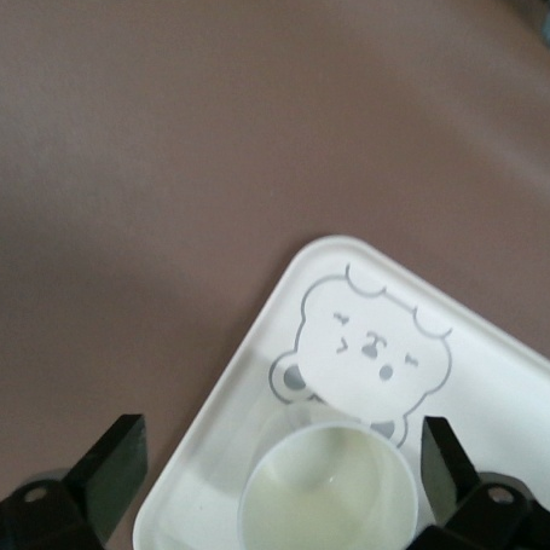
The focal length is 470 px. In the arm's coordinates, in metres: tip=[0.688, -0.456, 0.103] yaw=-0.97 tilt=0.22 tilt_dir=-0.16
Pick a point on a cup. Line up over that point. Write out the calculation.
Cup: pixel (326, 487)
Going straight down, the gripper lands at: (267, 386)
Gap right in the image ~ 0.033 m
Gap up in the image ~ -0.060 m
Image right, in the arm's axes = (cos(yaw), sin(yaw)) = (cos(-0.97), sin(-0.97)) = (0.565, -0.825)
Image up, in the arm's axes = (-sin(yaw), cos(yaw)) = (0.825, 0.565)
Move = gap right * image right + gap up * image up = 0.033 * (0.565, -0.825) + (-0.060) * (0.825, 0.565) = (-0.031, -0.061) m
Goal = tip + move = (0.688, -0.456) + (-0.031, -0.061) = (0.657, -0.517) m
Length of the move = sqrt((-0.031)**2 + (-0.061)**2) = 0.068 m
Lined up already (within 0.02 m)? 0.068 >= 0.02, so no
